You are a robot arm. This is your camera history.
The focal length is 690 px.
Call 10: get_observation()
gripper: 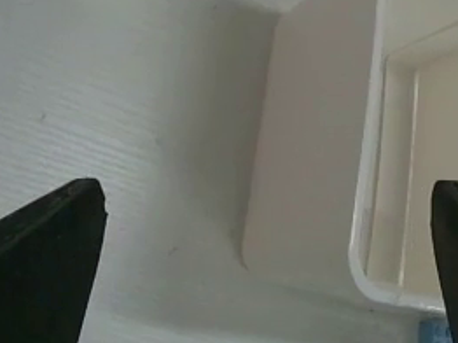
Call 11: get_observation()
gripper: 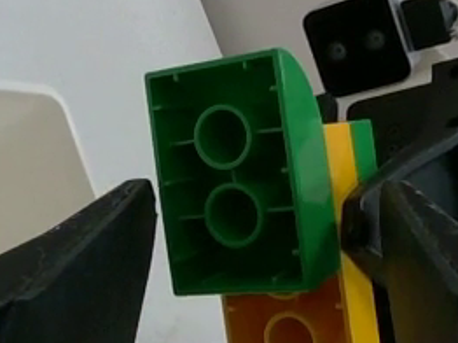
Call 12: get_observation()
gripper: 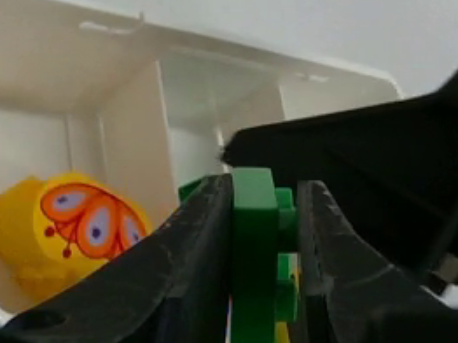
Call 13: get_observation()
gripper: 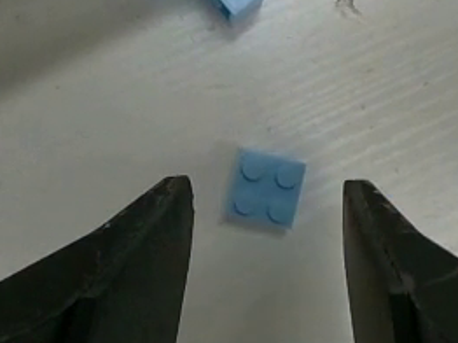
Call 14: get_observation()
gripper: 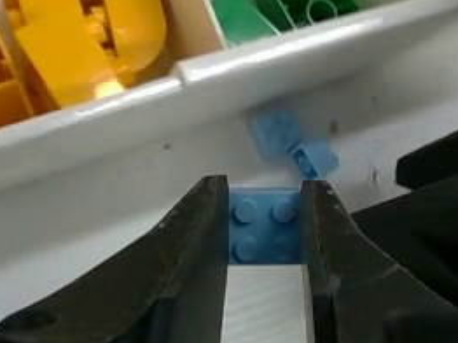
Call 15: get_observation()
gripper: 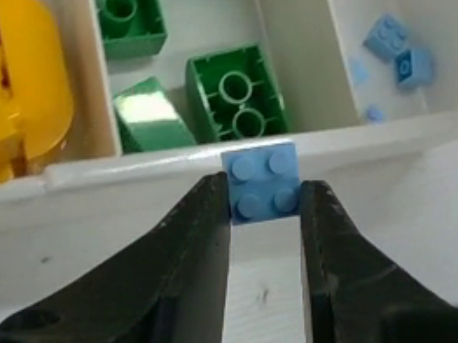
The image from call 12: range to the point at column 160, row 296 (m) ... 0.086
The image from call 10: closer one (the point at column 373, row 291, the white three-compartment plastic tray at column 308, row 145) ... point at column 373, row 291
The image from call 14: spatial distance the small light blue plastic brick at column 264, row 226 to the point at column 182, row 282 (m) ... 0.060
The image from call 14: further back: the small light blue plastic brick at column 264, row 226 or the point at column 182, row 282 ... small light blue plastic brick at column 264, row 226
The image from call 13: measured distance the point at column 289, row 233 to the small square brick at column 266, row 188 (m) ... 0.013
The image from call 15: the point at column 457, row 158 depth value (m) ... 0.327
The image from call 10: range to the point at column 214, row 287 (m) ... 0.293
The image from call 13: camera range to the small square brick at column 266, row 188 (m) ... 0.167
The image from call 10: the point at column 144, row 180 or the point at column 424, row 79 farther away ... point at column 424, row 79
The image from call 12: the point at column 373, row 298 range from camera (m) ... 0.083
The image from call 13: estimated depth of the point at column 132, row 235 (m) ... 0.111
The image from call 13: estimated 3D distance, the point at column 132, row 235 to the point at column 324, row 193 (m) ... 0.070
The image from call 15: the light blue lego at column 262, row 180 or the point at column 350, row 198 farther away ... point at column 350, row 198
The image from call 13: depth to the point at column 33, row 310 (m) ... 0.083
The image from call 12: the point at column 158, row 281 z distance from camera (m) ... 0.092
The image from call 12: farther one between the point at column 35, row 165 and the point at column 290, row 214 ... point at column 35, row 165
